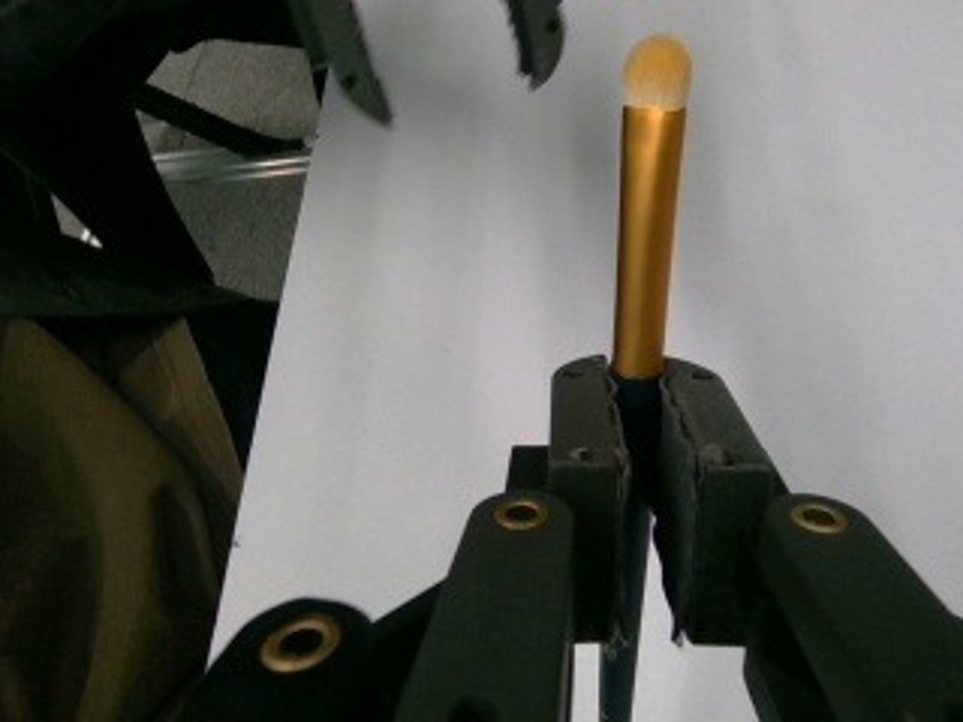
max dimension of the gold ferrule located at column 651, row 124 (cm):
3.7
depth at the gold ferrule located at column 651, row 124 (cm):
8.0
